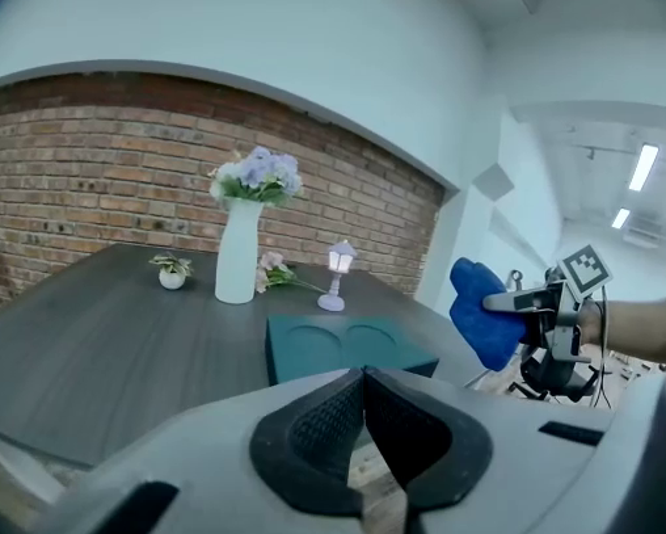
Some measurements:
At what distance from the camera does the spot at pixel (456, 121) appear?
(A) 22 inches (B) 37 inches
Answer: B
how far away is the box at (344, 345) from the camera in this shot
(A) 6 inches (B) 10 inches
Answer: B
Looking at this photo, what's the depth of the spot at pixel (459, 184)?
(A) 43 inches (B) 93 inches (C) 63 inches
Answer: A
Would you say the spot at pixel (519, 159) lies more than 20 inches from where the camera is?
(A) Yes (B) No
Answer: A
